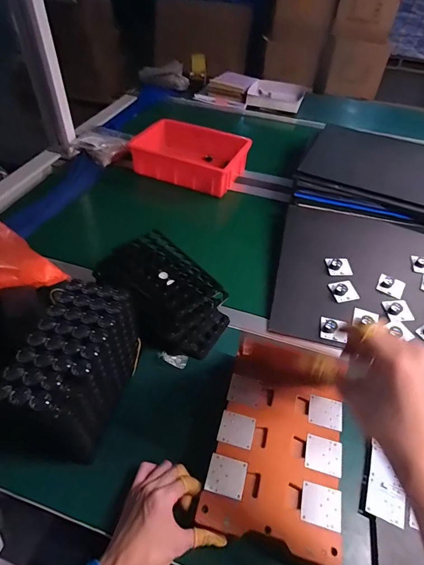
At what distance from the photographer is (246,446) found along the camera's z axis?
1.535ft

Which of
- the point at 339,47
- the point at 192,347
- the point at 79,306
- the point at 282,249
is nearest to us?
the point at 79,306

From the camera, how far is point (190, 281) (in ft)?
1.929

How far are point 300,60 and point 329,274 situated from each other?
194.9cm

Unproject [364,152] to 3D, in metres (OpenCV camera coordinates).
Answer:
(0.431, -0.366, 0.976)

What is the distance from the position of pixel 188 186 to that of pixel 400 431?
77.3 cm

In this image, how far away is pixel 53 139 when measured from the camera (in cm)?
103.5

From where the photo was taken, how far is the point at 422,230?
77.8 centimetres

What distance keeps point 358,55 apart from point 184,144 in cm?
171.1

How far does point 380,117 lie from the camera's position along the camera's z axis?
5.117 ft

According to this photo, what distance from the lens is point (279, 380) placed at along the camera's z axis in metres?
0.540

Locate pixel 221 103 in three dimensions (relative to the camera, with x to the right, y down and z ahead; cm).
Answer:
(3.7, -67.5, 130.5)

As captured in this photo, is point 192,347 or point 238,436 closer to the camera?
point 238,436

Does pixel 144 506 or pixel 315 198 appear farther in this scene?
pixel 315 198

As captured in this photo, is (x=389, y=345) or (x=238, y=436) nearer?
(x=389, y=345)

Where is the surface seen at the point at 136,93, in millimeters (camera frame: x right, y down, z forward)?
(-299, -751, 1379)

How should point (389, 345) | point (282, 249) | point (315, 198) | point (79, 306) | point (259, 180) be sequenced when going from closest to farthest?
point (389, 345)
point (79, 306)
point (282, 249)
point (315, 198)
point (259, 180)

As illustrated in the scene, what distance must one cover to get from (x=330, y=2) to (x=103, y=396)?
2.384 metres

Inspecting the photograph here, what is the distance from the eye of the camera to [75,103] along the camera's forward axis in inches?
98.47

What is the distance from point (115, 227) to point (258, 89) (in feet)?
2.781

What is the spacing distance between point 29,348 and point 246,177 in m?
0.735

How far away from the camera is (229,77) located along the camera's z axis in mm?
1338

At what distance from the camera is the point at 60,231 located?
0.827m
